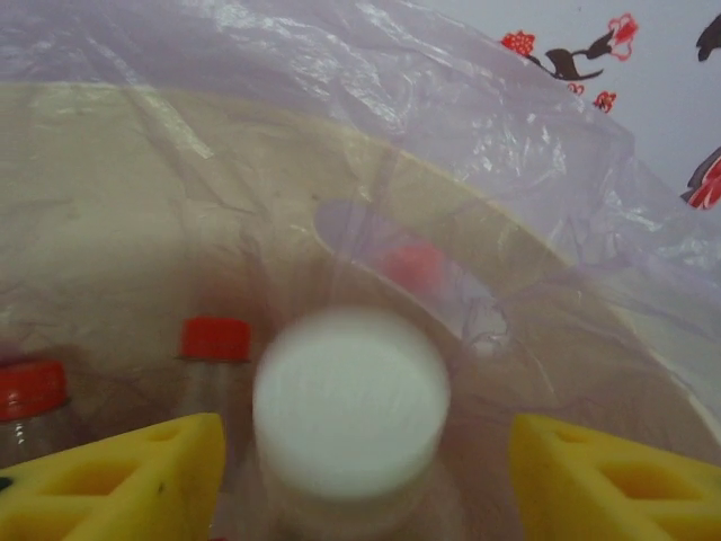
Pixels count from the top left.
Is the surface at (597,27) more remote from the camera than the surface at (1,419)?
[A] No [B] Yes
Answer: B
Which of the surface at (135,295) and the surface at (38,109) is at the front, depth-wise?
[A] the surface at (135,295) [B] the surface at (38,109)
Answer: B
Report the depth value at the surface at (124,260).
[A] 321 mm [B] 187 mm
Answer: B
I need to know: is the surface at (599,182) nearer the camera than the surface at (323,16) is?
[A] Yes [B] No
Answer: B
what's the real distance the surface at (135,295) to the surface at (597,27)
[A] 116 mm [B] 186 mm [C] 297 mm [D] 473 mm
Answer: C
